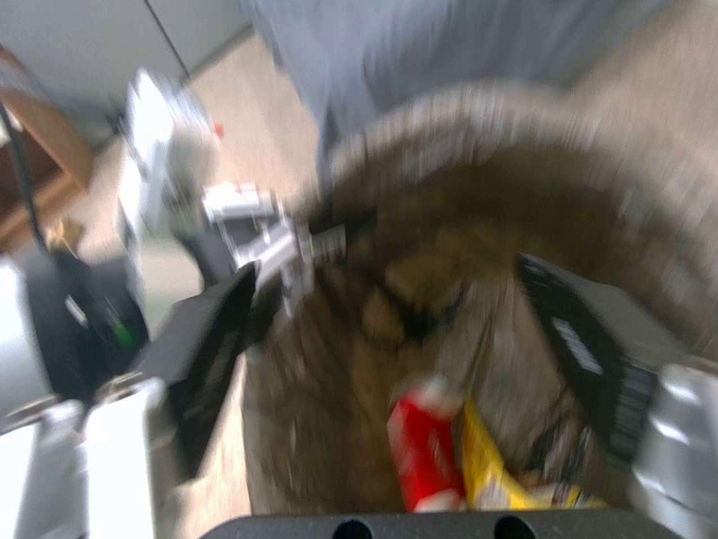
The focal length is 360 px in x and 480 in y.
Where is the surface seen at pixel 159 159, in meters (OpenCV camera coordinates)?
(-0.166, -0.069, 0.298)

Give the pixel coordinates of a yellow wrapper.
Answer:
(486, 465)

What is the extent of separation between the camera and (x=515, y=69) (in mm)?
662

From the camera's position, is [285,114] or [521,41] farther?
[285,114]

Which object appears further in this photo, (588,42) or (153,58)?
(153,58)

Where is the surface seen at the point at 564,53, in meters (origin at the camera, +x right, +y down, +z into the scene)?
(0.391, -0.310, 0.687)

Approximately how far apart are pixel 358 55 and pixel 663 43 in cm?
70.5

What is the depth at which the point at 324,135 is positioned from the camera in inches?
24.01

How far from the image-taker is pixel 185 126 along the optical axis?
299 mm

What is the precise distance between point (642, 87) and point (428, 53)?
50.4cm

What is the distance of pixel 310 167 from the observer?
1053 mm

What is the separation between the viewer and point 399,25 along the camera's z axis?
0.595m

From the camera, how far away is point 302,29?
72.0 centimetres

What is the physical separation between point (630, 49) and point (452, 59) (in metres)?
0.513

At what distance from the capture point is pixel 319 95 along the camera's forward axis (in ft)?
2.018

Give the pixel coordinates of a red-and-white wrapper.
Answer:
[423, 449]

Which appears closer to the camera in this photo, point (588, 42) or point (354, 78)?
point (354, 78)

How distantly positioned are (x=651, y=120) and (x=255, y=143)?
1.077 m

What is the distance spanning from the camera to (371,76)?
57.9 cm
